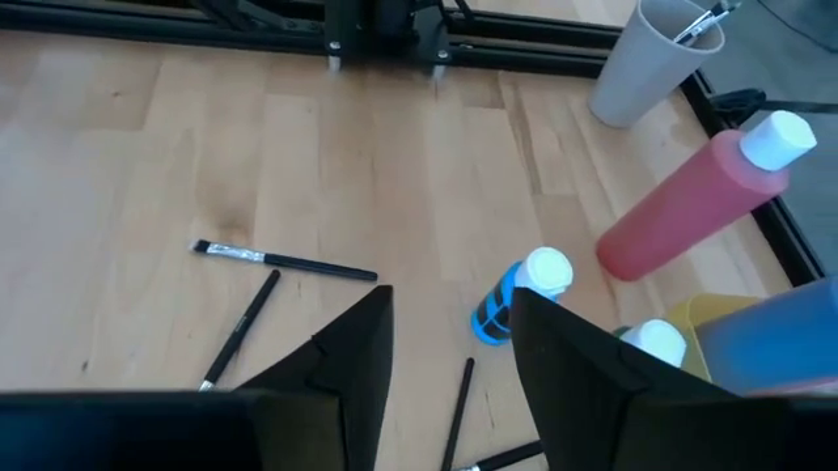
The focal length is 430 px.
* **the small blue white-capped bottle located at 495,312 fingertip range:** 174 mm
